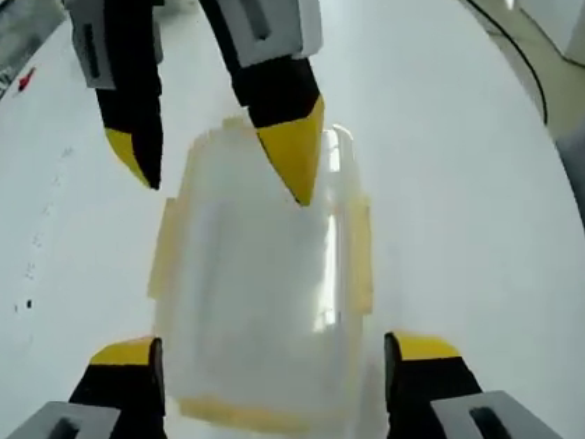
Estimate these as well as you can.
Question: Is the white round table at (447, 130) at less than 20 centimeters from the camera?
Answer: no

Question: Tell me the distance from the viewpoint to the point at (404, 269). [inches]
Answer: 8.2 inches

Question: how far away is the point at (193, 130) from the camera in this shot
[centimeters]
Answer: 29.2 centimeters

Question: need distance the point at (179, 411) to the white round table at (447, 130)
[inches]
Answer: 13.2 inches

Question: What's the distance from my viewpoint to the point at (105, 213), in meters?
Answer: 0.265 meters

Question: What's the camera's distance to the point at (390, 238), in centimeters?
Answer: 22.0 centimeters

